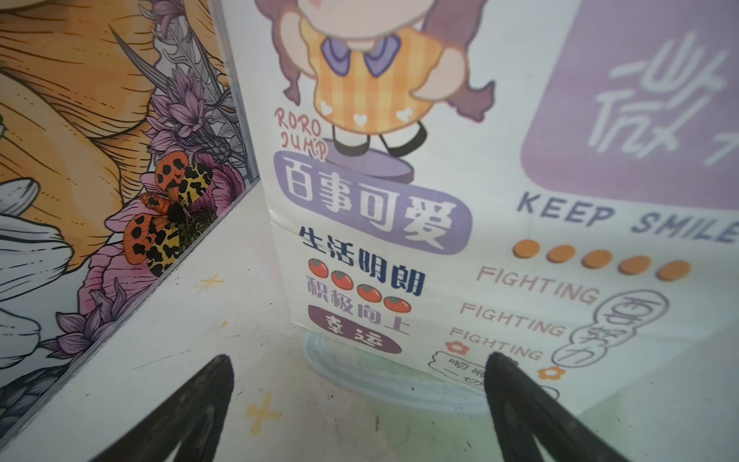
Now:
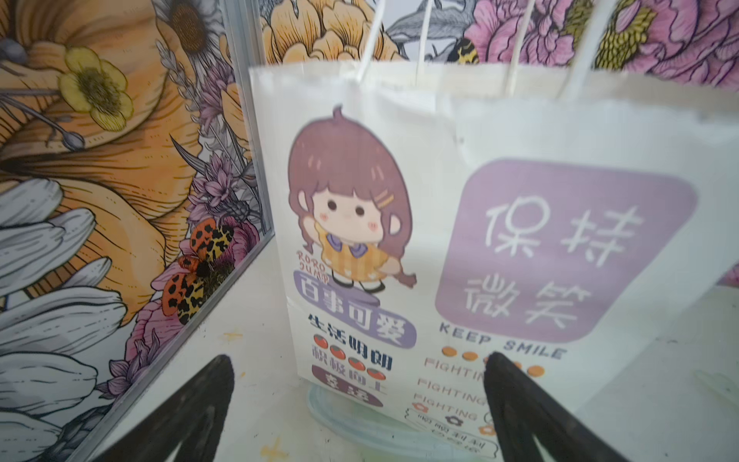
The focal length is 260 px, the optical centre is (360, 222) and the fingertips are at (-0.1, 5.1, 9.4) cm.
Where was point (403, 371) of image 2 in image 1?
[441, 294]
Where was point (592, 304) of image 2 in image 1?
out of view
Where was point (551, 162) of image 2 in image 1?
out of view
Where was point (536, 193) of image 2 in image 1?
out of view
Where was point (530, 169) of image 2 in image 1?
out of view
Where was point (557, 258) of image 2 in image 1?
out of view
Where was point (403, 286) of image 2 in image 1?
[464, 120]
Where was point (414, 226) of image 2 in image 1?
out of view
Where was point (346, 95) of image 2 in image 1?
out of view
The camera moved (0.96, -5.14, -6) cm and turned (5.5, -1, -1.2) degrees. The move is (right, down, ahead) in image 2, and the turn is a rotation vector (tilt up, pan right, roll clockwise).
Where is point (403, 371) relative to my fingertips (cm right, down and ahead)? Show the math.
In image 1: (441, 294)
Lens distortion: small, but non-square pixels can throw off triangulation
Depth ≈ 17.6 cm
Right of the camera ≈ 2.9 cm
Down from the camera ≈ 9.4 cm
Offset = (right, down, depth) - fingertips = (2.9, 9.4, 17.6) - (-0.1, 5.1, 9.4) = (3.0, 4.3, 8.2) cm
Between the fingers? no
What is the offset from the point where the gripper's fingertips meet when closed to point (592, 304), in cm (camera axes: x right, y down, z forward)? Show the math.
In image 1: out of view, so can't triangulate
Depth ≈ 11.5 cm
Right of the camera ≈ 10.3 cm
Down from the camera ≈ 3.4 cm
Offset = (right, down, depth) - fingertips = (10.3, 3.4, 11.5) - (-0.1, 5.1, 9.4) = (10.4, -1.7, 2.1) cm
Between the fingers? no
